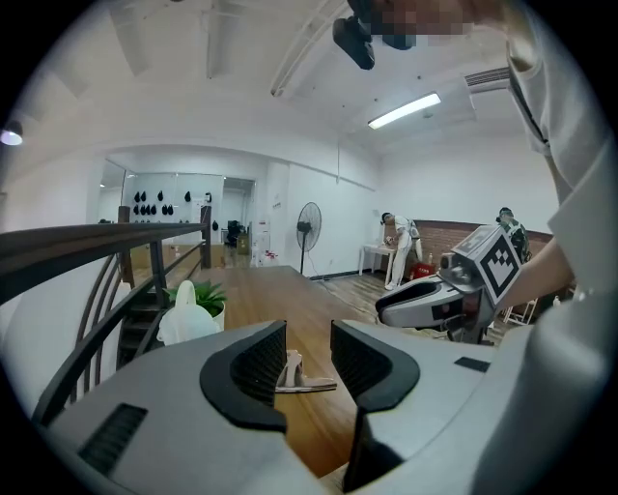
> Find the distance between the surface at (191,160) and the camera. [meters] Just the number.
2.82
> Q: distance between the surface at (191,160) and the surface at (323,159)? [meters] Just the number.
3.34
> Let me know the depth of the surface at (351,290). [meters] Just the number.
2.55
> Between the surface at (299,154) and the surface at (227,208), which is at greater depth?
surface at (227,208)
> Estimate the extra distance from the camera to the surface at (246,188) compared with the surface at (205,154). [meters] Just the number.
3.31
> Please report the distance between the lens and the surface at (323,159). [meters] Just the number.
2.56
